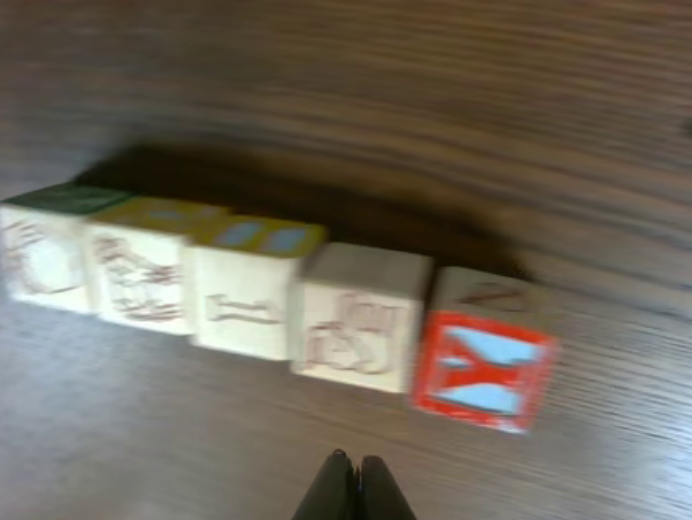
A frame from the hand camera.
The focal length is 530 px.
Quick check: the blank-topped block at (362, 285) wider than 1.2 centimeters? Reply YES or NO. YES.
